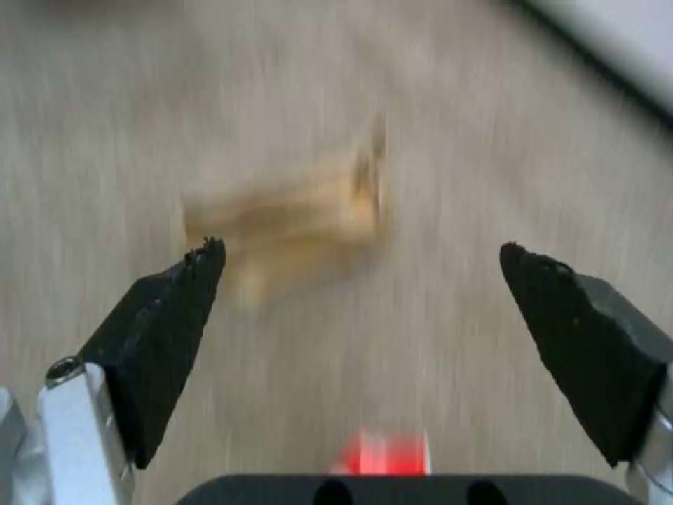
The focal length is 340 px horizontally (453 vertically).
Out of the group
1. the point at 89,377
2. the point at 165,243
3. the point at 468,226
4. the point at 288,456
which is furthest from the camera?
the point at 468,226

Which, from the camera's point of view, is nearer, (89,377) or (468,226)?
(89,377)

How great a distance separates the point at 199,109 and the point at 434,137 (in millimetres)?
272

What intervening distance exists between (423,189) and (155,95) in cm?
29.5

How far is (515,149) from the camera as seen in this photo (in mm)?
440

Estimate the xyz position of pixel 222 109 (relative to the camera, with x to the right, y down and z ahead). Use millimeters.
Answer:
(-125, -117, 368)

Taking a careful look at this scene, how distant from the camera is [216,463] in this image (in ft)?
0.746

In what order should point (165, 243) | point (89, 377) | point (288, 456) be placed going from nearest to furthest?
point (89, 377) → point (288, 456) → point (165, 243)

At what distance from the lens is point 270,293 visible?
0.945ft

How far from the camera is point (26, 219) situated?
0.273m

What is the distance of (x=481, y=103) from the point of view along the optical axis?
47.0cm

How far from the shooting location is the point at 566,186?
43.0 centimetres

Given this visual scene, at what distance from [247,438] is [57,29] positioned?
0.396 m

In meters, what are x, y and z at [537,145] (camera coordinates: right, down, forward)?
(0.265, -0.108, 0.454)

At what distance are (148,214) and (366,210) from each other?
0.639 ft

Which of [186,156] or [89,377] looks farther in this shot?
[186,156]

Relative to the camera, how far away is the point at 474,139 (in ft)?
1.419

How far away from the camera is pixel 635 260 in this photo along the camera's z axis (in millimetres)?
395

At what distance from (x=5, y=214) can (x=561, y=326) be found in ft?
1.232

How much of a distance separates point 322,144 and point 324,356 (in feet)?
0.599

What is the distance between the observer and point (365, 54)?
464 millimetres

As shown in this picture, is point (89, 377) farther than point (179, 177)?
No

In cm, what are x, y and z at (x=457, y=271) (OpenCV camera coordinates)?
(11.7, 1.3, 33.6)
